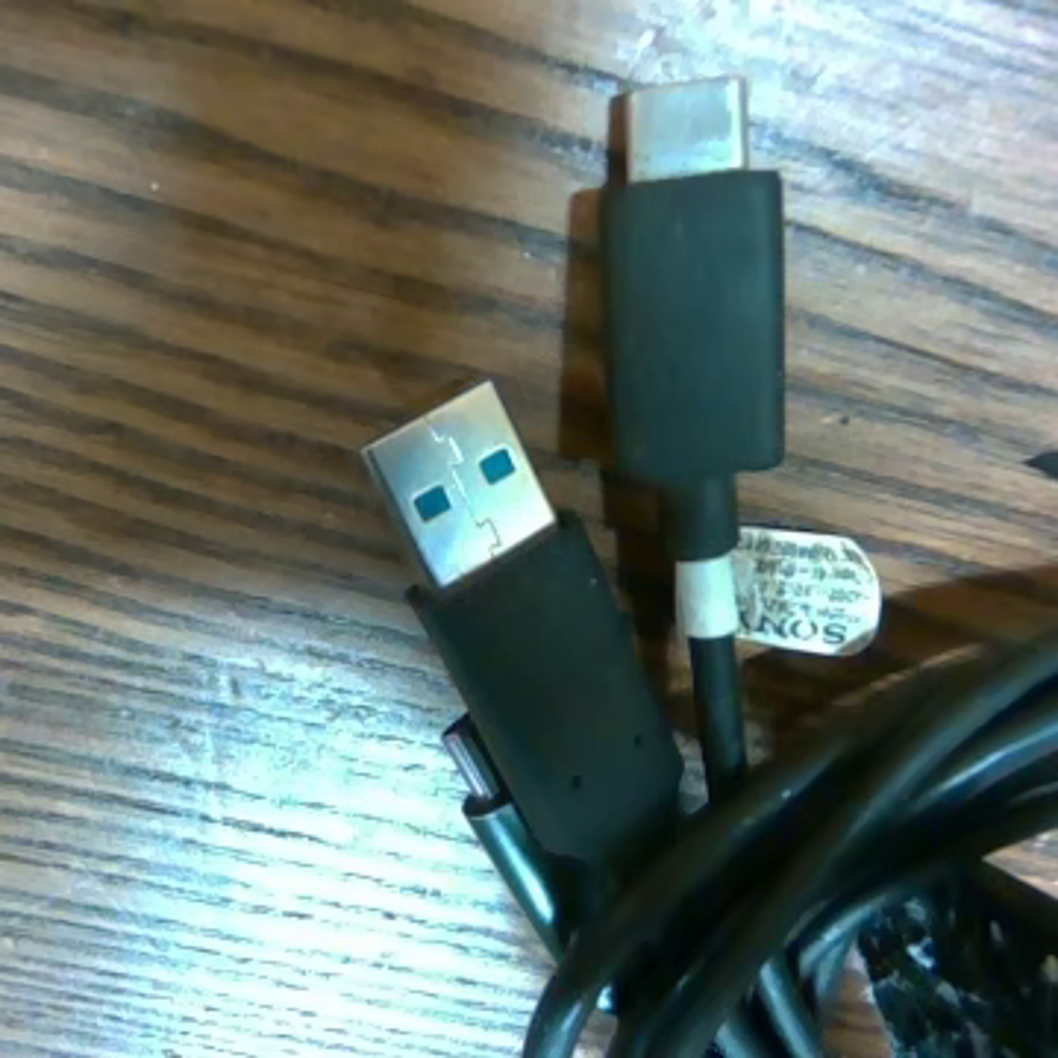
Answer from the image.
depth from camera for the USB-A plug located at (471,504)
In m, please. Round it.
about 0.08 m
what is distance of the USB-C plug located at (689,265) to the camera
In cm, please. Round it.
about 7 cm
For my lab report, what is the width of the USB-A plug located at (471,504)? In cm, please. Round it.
about 1 cm
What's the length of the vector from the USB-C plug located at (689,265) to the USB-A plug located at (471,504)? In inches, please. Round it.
about 1 in
